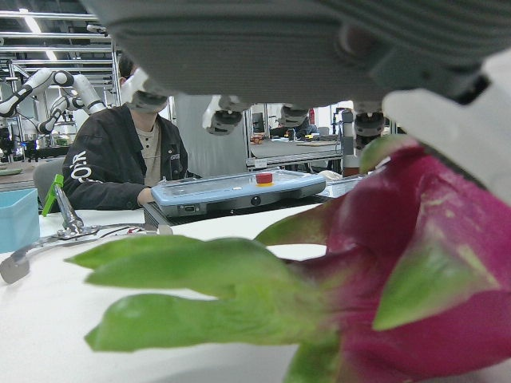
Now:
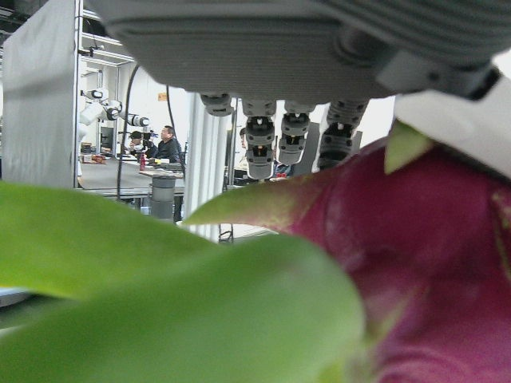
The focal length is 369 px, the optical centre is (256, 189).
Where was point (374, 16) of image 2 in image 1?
on the gripper
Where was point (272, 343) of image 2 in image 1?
out of view
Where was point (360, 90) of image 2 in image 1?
on the gripper
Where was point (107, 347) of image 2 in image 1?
out of view
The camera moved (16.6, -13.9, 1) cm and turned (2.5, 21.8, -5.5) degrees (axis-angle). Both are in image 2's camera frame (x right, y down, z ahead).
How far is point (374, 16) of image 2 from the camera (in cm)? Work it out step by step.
Same point in image 1: it moves with the camera, so can't triangulate
Depth by eye ≈ 6.3 cm
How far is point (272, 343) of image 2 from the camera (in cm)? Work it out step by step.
Same point in image 1: out of view, so can't triangulate
Depth by eye ≈ 7.6 cm
